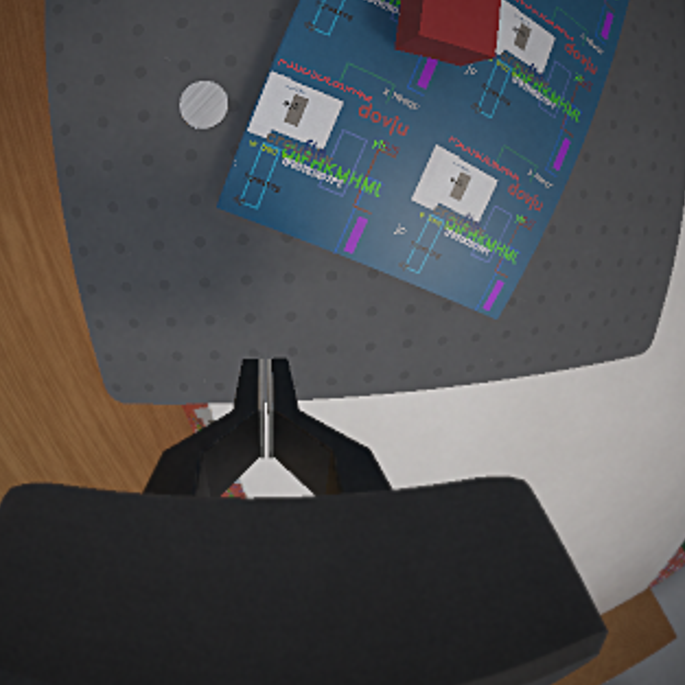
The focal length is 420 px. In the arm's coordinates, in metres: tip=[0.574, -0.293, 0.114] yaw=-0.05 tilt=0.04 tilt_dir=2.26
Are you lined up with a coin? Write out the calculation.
Coin: at (204, 103)
Going straight down, the gripper lands at: (268, 303)
Offset right in the image ~ -0.028 m
Offset up in the image ~ 0.097 m
Image right, in the arm's axes = (cos(yaw), sin(yaw)) = (cos(-0.05), sin(-0.05)) = (0.999, -0.050)
Image up, in the arm's axes = (-sin(yaw), cos(yaw)) = (0.050, 0.999)
Move = offset right * image right + offset up * image up = -0.028 * (0.999, -0.050) + 0.097 * (0.050, 0.999) = (-0.023, 0.098) m
Goal = tip + move = (0.574, -0.293) + (-0.023, 0.098) = (0.551, -0.195) m
Distance to move = sqrt((-0.023)**2 + 0.098**2) = 0.101 m
Lined up (within 0.02 m)? 0.101 >= 0.02, so no
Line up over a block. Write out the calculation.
Block: at (449, 14)
Going straight down, the gripper lands at: (268, 303)
Offset right in the image ~ 0.064 m
Offset up in the image ~ 0.130 m
Image right, in the arm's axes = (cos(yaw), sin(yaw)) = (cos(-0.05), sin(-0.05)) = (0.999, -0.050)
Image up, in the arm's axes = (-sin(yaw), cos(yaw)) = (0.050, 0.999)
Move = offset right * image right + offset up * image up = 0.064 * (0.999, -0.050) + 0.130 * (0.050, 0.999) = (0.070, 0.127) m
Goal = tip + move = (0.574, -0.293) + (0.070, 0.127) = (0.644, -0.166) m
Distance to move = sqrt(0.070**2 + 0.127**2) = 0.145 m
Lined up before the move (within 0.02 m)? 0.145 >= 0.02, so no
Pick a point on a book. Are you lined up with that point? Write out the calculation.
Book: at (423, 125)
Going straight down, the gripper lands at: (268, 303)
Offset right in the image ~ 0.066 m
Offset up in the image ~ 0.089 m
Image right, in the arm's axes = (cos(yaw), sin(yaw)) = (cos(-0.05), sin(-0.05)) = (0.999, -0.050)
Image up, in the arm's axes = (-sin(yaw), cos(yaw)) = (0.050, 0.999)
Move = offset right * image right + offset up * image up = 0.066 * (0.999, -0.050) + 0.089 * (0.050, 0.999) = (0.070, 0.086) m
Goal = tip + move = (0.574, -0.293) + (0.070, 0.086) = (0.644, -0.207) m
Distance to move = sqrt(0.070**2 + 0.086**2) = 0.111 m
Lined up (within 0.02 m)? 0.111 >= 0.02, so no
